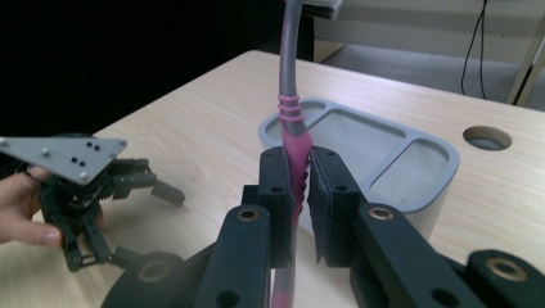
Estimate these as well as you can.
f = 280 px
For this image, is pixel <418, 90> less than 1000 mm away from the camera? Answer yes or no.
Yes

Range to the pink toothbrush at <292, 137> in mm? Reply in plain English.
As far as I can tell, the pink toothbrush at <292, 137> is 91 mm from the camera.

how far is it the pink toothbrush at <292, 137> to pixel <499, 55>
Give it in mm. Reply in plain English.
The pink toothbrush at <292, 137> and pixel <499, 55> sit about 1588 mm from each other.

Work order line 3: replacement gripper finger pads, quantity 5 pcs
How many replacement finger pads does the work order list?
5 pcs

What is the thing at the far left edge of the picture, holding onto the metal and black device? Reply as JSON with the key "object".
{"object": "human hand"}

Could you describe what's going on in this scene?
A black gripper is holding a slender pink and grey item upright above a light wooden table. Behind it sits a grey container with divided compartments, and at the left a hand is holding another mechanical device. The background is dark on the left, with some cables hanging at the upper right.

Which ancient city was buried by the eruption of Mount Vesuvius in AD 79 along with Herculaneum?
Pompeii was buried along with Herculaneum.

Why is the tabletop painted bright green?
It isn't; it's light wood-coloured.

